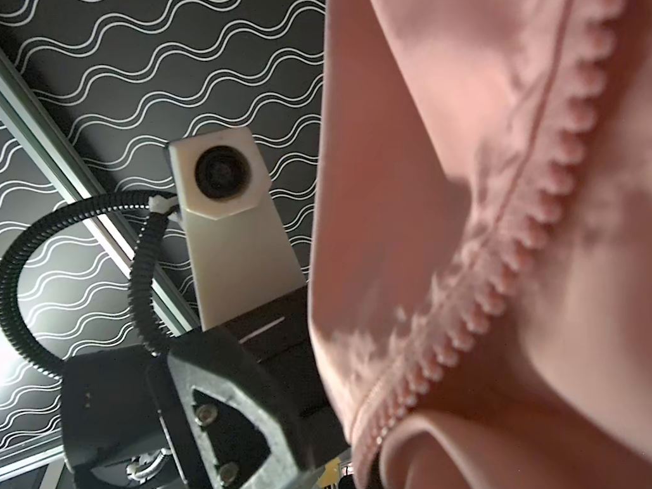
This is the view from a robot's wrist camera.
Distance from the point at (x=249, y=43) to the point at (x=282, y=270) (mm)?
395 mm
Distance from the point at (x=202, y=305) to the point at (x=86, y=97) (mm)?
444 mm
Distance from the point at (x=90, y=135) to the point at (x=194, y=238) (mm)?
449 mm
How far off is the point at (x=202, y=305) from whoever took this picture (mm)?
193 mm
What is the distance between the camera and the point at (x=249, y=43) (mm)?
514 mm
